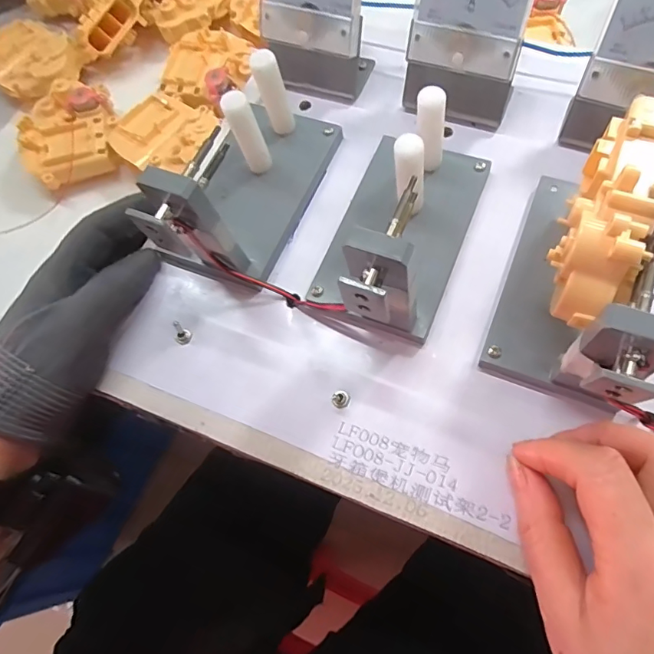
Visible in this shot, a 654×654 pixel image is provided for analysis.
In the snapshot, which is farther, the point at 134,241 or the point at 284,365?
the point at 134,241

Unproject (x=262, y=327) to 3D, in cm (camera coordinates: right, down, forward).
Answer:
(-3.5, 0.0, 27.5)

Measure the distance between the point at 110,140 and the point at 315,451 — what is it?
313 mm

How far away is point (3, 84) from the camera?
17.54 inches

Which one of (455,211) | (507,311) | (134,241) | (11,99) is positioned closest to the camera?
(507,311)

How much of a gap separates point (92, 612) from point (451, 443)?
0.41 meters

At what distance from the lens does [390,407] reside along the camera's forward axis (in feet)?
0.80

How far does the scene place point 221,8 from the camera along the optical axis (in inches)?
17.70

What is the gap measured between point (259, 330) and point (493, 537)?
15.9 cm

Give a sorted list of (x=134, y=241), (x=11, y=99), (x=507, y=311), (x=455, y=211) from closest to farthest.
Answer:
(x=507, y=311) → (x=455, y=211) → (x=134, y=241) → (x=11, y=99)

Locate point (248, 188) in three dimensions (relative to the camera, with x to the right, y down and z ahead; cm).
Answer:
(-4.8, -8.6, 30.2)

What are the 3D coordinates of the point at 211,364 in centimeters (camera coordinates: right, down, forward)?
(-6.2, 2.1, 27.2)

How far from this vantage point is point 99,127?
0.41 m

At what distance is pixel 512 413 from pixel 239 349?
0.491ft

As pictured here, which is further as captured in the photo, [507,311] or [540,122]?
[540,122]

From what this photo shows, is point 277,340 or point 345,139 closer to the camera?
point 277,340

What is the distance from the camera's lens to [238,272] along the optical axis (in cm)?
26.5

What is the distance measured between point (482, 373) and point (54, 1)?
21.59 inches

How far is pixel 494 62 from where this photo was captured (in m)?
0.26

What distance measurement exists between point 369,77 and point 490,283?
0.17m

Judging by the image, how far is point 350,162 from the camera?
0.31m

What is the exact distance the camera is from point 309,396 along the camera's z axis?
252 mm

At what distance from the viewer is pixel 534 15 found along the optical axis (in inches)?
14.81
